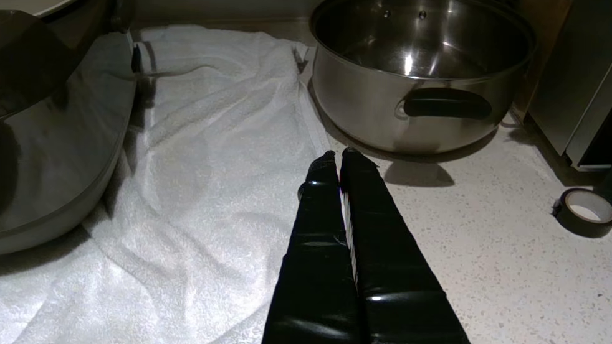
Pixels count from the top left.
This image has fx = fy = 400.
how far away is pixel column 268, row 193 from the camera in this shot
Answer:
about 0.410 m
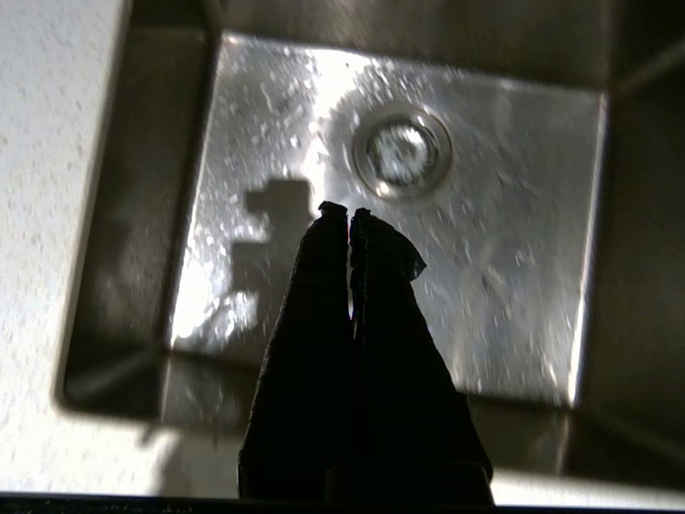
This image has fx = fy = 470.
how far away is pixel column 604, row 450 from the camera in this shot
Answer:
about 0.464 m
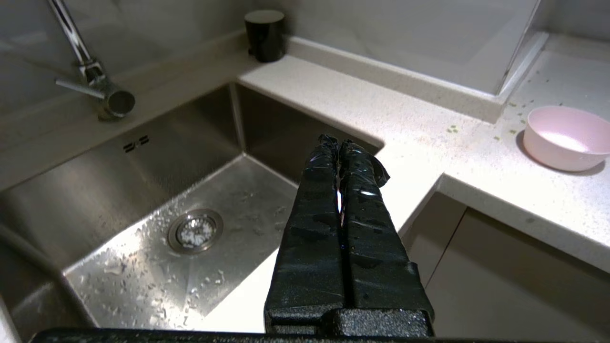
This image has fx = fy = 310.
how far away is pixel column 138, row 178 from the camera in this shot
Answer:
about 0.606 m
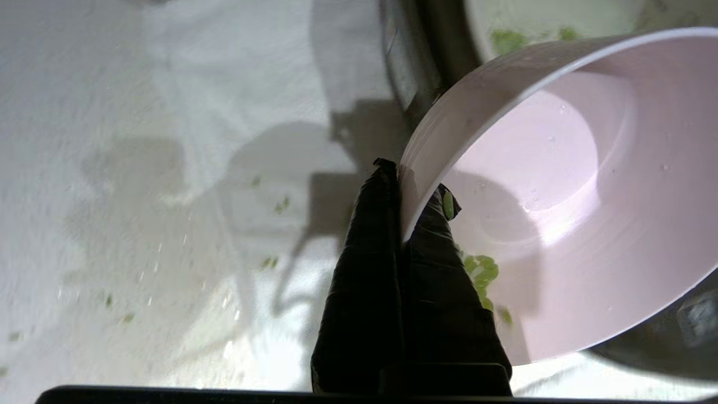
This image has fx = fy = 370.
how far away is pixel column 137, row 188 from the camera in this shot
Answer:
about 0.345 m
